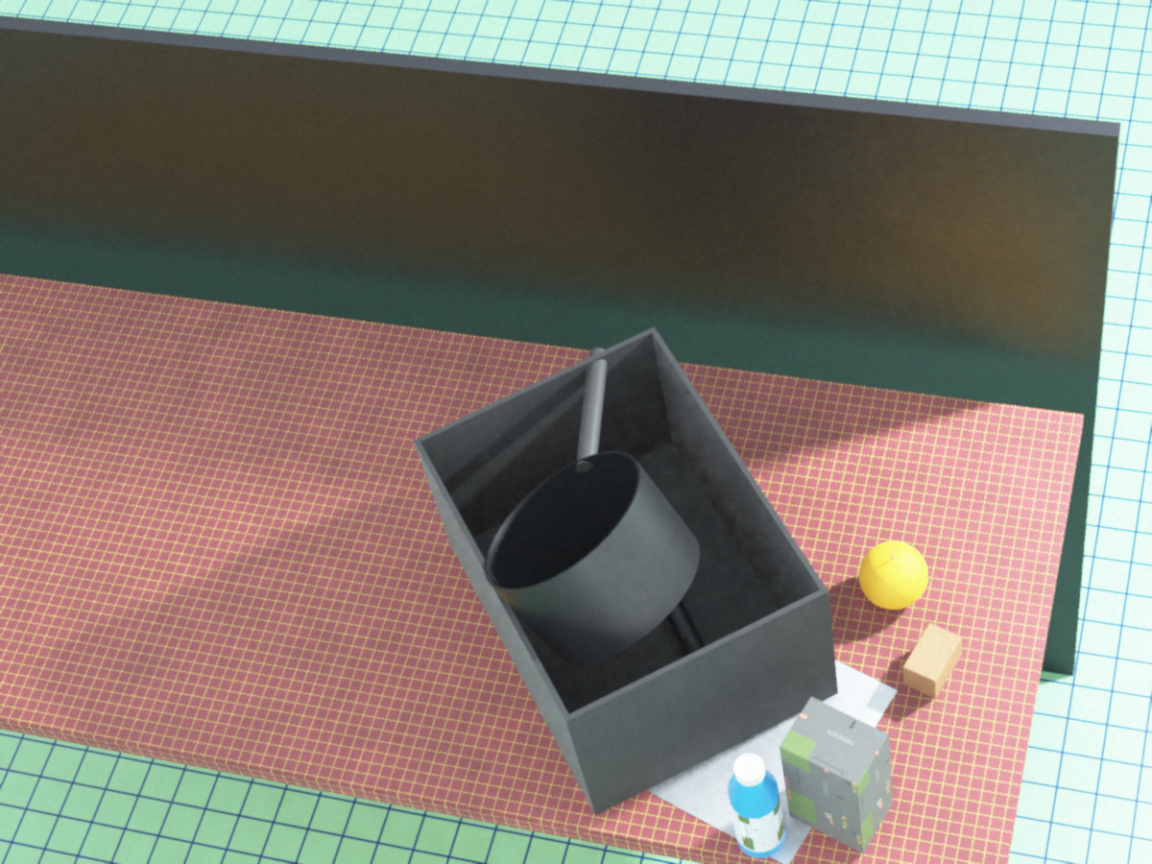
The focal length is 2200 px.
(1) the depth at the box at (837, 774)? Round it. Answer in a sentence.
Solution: That's 2.2 m.
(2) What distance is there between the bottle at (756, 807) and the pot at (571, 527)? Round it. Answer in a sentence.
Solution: My estimate is 0.4 m.
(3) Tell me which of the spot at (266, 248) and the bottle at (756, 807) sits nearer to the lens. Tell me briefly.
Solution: The bottle at (756, 807), I think.
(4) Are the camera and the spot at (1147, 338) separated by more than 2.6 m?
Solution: yes
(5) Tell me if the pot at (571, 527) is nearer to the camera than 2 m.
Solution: no
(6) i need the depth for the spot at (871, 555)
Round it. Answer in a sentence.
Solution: It's roughly 2.5 m from the lens.
